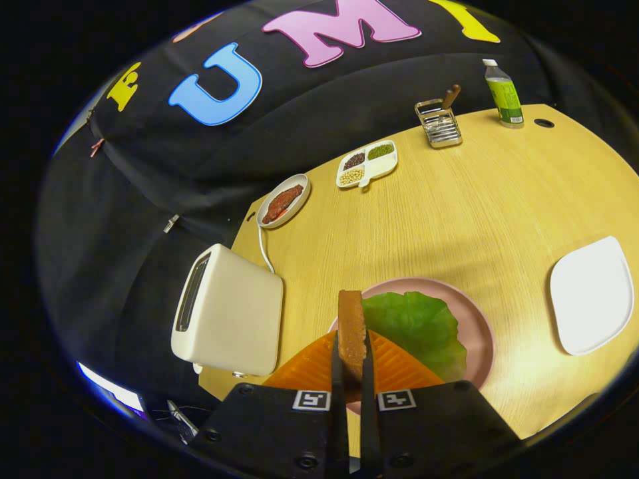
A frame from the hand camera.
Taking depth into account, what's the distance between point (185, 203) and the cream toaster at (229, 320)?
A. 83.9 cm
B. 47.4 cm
A
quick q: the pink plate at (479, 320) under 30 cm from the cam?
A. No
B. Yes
B
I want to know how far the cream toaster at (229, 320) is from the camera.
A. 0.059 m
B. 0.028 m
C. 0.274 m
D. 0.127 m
C
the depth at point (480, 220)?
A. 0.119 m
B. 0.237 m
B
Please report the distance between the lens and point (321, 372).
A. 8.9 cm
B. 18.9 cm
A
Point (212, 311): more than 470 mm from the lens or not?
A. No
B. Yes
A
